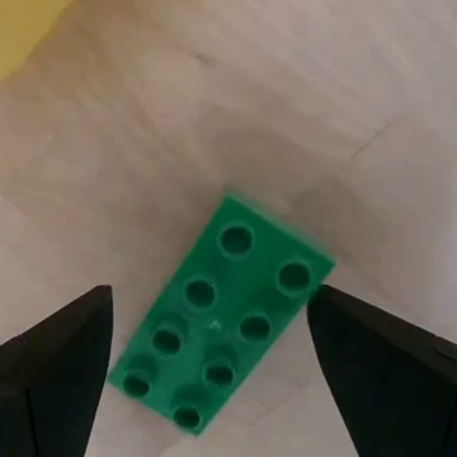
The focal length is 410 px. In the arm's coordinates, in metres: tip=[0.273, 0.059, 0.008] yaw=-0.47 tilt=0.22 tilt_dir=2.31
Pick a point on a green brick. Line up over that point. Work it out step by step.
Green brick: at (220, 326)
Where the gripper would land: (208, 300)
Gap right in the picture ≈ 0.004 m
Gap up in the picture ≈ -0.005 m
Picture right, in the arm's axes = (cos(yaw), sin(yaw)) = (cos(-0.47), sin(-0.47)) = (0.892, -0.453)
Picture up, in the arm's axes = (-sin(yaw), cos(yaw)) = (0.453, 0.892)
Move = gap right × picture right + gap up × picture up = 0.004 × (0.892, -0.453) + (-0.005) × (0.453, 0.892) = (0.001, -0.006) m
Goal = tip + move = (0.273, 0.059) + (0.001, -0.006) = (0.274, 0.053) m
Length of the move = √(0.001² + (-0.006)²) = 0.006 m
Already lined up (within 0.02 m)? 0.006 < 0.02, so yes
